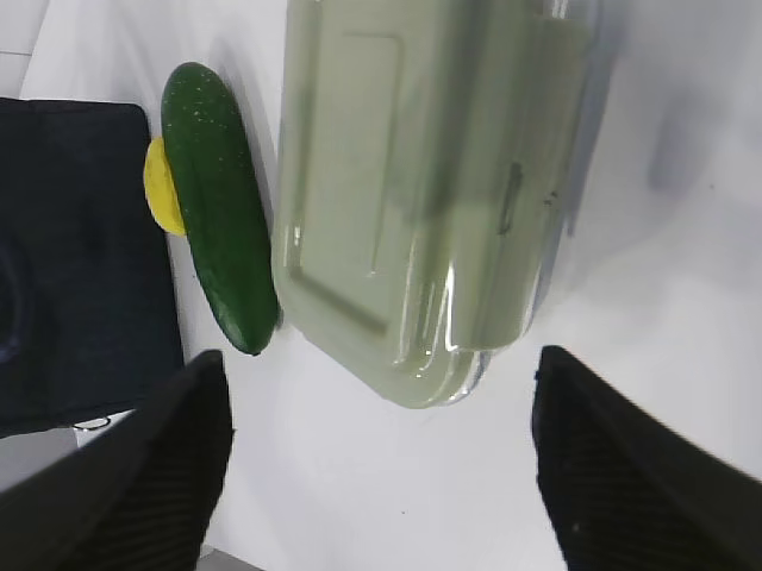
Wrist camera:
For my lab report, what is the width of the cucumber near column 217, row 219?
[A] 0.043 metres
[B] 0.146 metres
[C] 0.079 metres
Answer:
[A] 0.043 metres
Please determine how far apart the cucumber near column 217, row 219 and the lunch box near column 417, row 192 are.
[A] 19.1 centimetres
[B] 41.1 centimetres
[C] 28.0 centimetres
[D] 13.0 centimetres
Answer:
[A] 19.1 centimetres
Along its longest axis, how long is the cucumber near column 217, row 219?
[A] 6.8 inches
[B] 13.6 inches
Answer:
[A] 6.8 inches
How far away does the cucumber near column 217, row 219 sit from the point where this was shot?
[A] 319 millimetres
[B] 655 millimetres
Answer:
[A] 319 millimetres
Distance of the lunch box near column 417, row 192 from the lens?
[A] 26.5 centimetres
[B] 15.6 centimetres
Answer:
[B] 15.6 centimetres
